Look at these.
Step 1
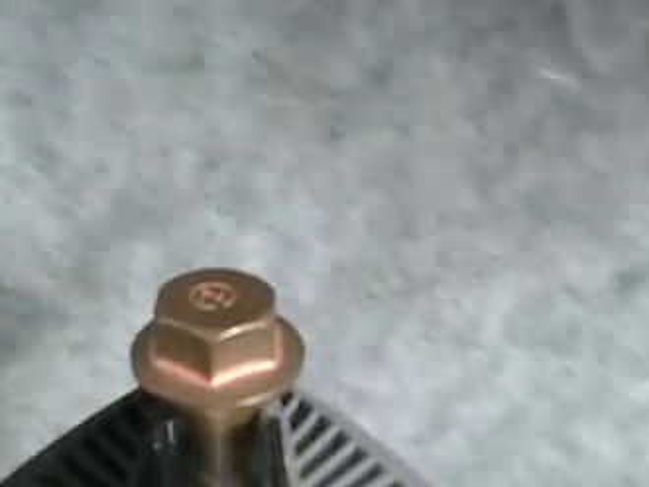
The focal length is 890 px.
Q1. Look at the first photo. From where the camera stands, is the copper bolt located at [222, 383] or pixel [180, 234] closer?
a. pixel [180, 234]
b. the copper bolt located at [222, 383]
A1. b

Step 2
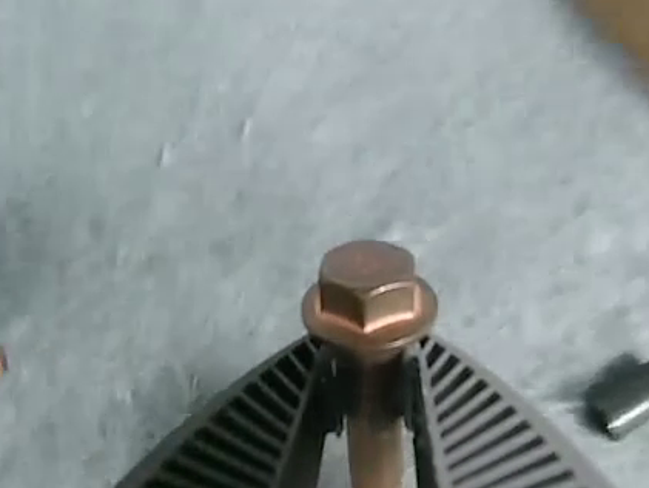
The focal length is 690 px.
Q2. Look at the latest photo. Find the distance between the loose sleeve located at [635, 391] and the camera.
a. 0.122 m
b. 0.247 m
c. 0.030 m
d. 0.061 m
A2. b

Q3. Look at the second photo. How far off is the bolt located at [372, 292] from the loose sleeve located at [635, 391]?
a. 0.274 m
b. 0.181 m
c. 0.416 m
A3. b

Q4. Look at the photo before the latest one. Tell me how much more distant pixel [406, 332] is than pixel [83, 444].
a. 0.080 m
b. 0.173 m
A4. a

